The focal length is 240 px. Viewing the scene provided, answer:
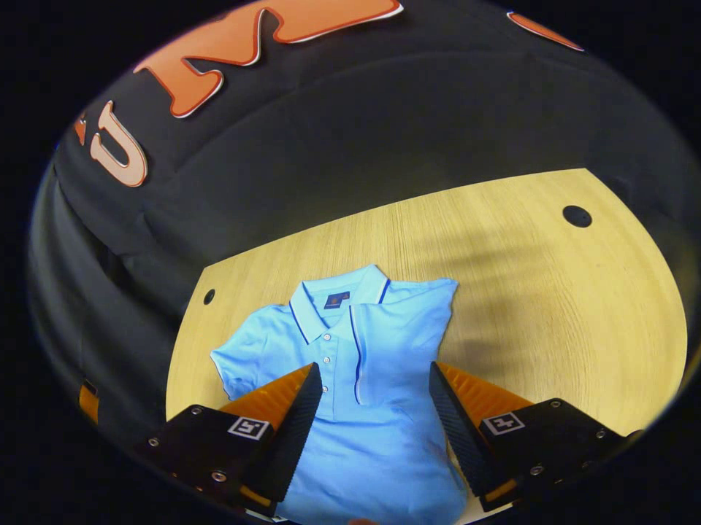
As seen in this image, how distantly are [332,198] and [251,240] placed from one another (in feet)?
0.851

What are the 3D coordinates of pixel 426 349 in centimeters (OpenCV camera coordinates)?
(8.0, 10.6, 22.4)

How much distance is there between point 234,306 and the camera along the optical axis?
458 mm

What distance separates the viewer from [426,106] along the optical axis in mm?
229

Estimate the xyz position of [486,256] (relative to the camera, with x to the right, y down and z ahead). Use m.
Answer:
(0.179, -0.010, 0.271)

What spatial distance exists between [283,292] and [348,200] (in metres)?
0.227

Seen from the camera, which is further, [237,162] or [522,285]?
[237,162]

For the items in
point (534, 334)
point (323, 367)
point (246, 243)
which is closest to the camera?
point (534, 334)

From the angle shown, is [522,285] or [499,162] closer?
[522,285]

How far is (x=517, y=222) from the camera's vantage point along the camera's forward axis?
0.275 m

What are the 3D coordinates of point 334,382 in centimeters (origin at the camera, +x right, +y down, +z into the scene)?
(-2.2, 16.2, 24.6)

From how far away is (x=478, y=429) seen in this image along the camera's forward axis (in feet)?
0.185

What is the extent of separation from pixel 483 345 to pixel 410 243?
7.90 inches

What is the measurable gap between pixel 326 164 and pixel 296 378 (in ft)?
1.105

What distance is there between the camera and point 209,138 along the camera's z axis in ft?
0.899

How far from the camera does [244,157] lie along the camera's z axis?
31.9 cm

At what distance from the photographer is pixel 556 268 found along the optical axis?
206 millimetres

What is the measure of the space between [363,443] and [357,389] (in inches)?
2.96

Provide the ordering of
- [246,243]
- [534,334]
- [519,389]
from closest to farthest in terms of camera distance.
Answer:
[519,389]
[534,334]
[246,243]

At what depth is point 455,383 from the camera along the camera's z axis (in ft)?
0.329

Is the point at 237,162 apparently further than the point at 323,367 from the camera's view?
Yes

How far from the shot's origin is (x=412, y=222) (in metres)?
0.377

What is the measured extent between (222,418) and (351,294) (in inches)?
10.66
